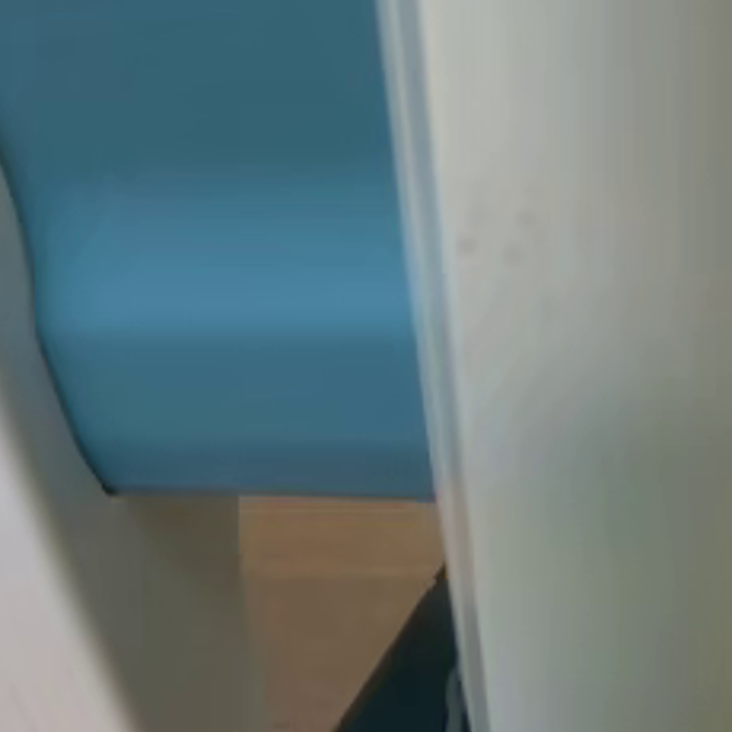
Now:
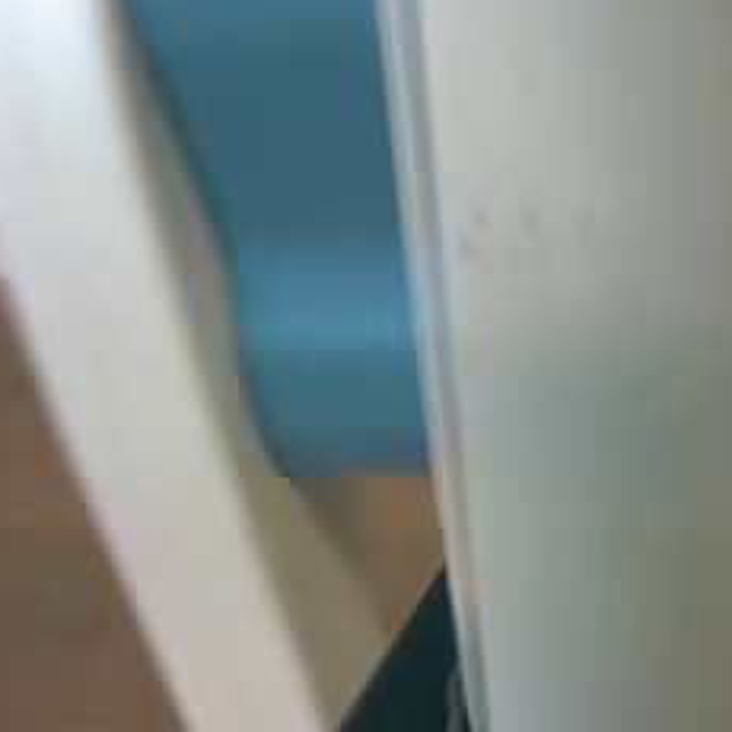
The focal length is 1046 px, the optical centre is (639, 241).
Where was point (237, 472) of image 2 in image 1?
[47, 516]
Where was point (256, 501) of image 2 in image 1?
[75, 553]
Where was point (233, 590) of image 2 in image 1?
[53, 666]
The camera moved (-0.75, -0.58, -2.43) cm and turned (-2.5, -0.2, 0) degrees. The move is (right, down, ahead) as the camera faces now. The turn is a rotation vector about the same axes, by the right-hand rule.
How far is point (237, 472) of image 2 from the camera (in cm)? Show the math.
In image 1: (47, 516)
Lens distortion: small
Without the rotation = (47, 516) rotated by (2.5, 0.2, 0) degrees = (58, 467)
Parallax in x = 58 - 237 = -179 px
Pixels from centre = 58 - 639 = -581 px
Depth = (focal length × move right - pixels from centre × move ahead) / parallax = (1046 × (-0.75) - (-581) × (-2.43)) / (-179) = (-784.5 - 1411.83) / (-179) = -2196.33 / (-179) = 12.3 cm
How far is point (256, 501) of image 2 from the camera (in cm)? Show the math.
In image 1: (75, 553)
Lens distortion: small
Without the rotation = (75, 553) rotated by (2.5, 0.2, 0) degrees = (86, 503)
Parallax in x = 86 - 256 = -170 px
Pixels from centre = 86 - 639 = -553 px
Depth = (focal length × move right - pixels from centre × move ahead) / parallax = (1046 × (-0.75) - (-553) × (-2.43)) / (-170) = (-784.5 - 1343.79) / (-170) = -2128.29 / (-170) = 12.5 cm
